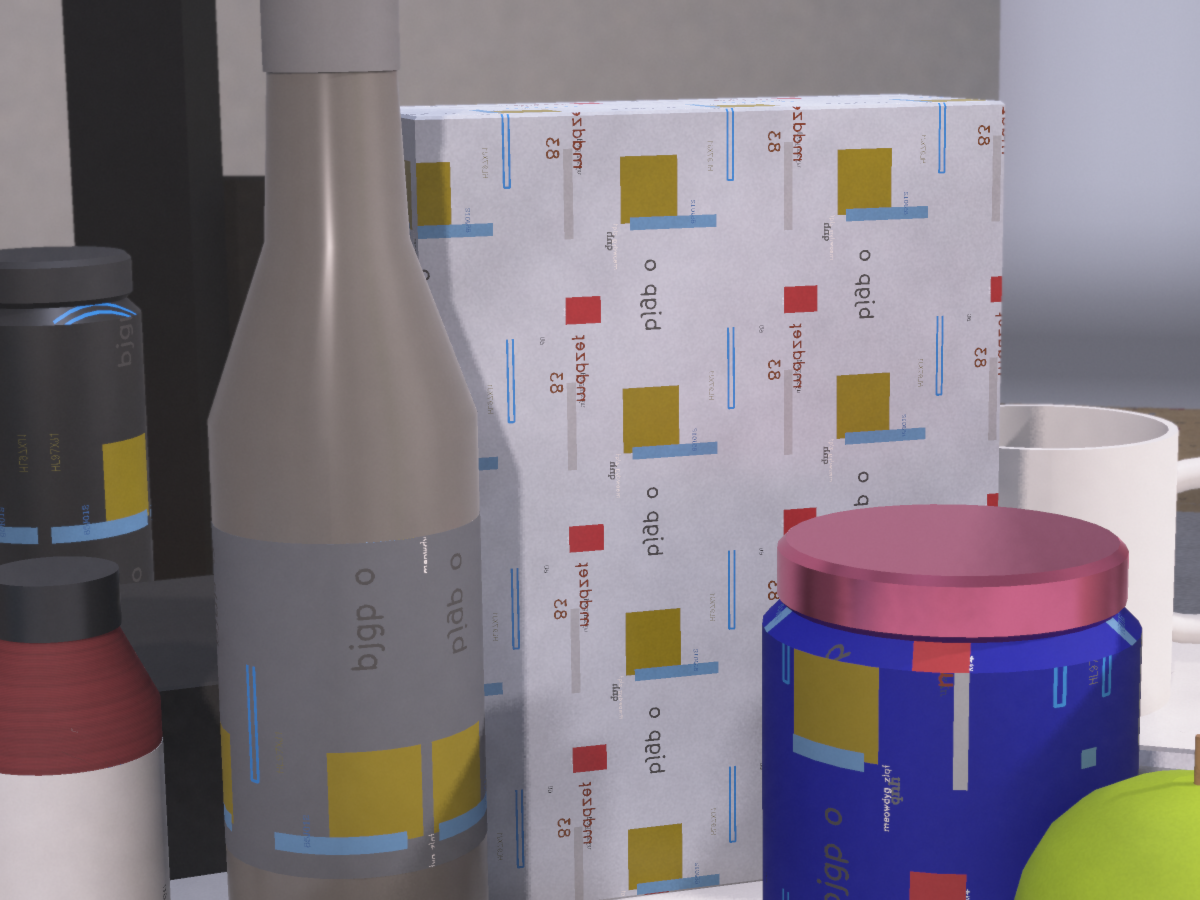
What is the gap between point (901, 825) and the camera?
52.0 cm

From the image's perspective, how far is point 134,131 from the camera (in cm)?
258.9

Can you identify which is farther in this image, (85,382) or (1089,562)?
(85,382)

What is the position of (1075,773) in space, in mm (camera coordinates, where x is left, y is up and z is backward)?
(-104, -71, -521)

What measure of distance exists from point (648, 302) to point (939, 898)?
164 millimetres

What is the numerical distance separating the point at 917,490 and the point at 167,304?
6.808ft

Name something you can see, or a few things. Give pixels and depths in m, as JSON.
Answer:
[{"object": "box", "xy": [689, 426], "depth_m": 0.601}]

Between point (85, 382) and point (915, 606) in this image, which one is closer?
point (915, 606)

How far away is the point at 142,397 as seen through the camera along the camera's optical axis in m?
0.79

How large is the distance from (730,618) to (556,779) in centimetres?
6.0

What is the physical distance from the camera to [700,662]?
2.010 feet

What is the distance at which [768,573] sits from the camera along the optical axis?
2.015 feet

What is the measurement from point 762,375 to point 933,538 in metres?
0.08

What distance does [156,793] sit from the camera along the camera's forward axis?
55.0 centimetres

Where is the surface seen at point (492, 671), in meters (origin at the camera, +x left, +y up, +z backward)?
(0.027, -0.055, -0.596)

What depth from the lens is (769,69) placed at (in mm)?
4936

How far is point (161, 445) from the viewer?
264.7cm

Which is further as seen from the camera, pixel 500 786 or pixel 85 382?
pixel 85 382
